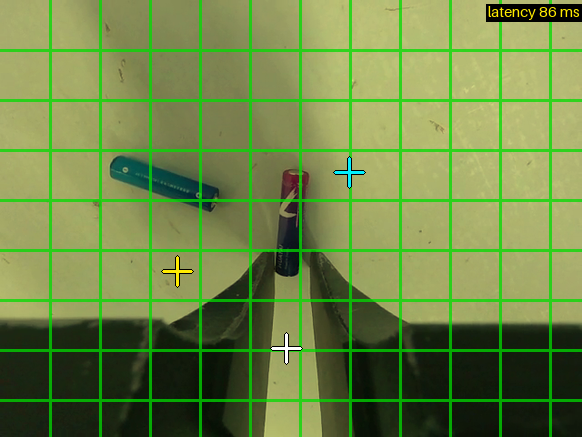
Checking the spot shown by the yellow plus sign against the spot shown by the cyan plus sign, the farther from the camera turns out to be the spot shown by the yellow plus sign.
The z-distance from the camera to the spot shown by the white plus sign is 17 cm.
